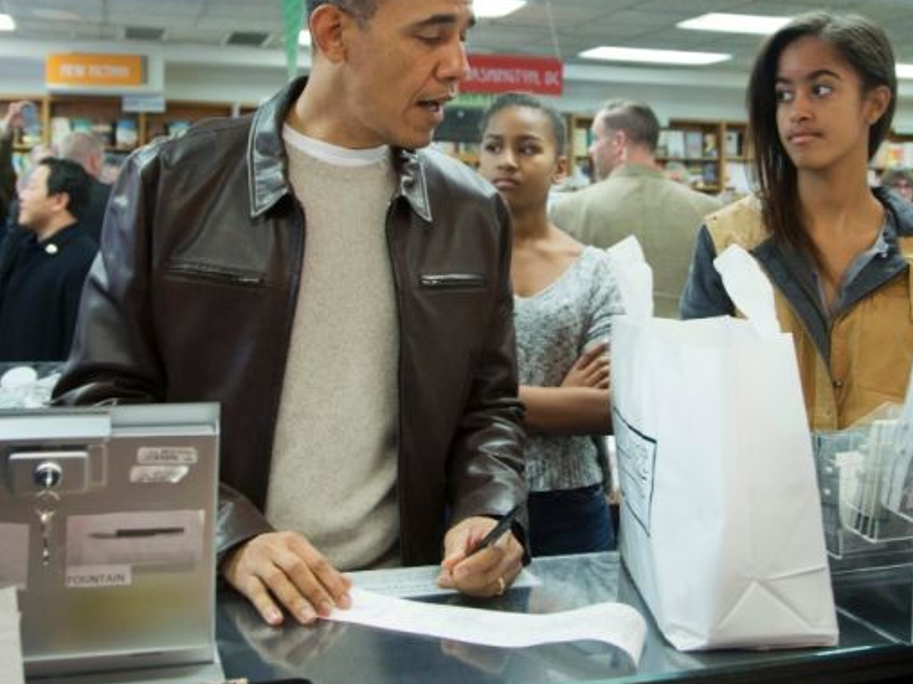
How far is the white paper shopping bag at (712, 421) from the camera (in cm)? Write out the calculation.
Edge pixels: (633, 238), (689, 651)
Real span ≈ 40.7 cm
Span in the image = sqrt((689 - 633)^2 + (651 - 238)^2) = 417 px
Focal length ≈ 1110 px
Distance = focal length * real span / span in the image = 1110 * 40.7 / 417 = 108.3 cm
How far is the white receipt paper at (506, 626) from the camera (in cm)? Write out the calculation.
Edge pixels: (331, 613), (644, 646)
Real span ≈ 33.0 cm
Span in the image = sqrt((644 - 331)^2 + (646 - 613)^2) = 315 px
Distance = focal length * real span / span in the image = 1110 * 33.0 / 315 = 116.3 cm
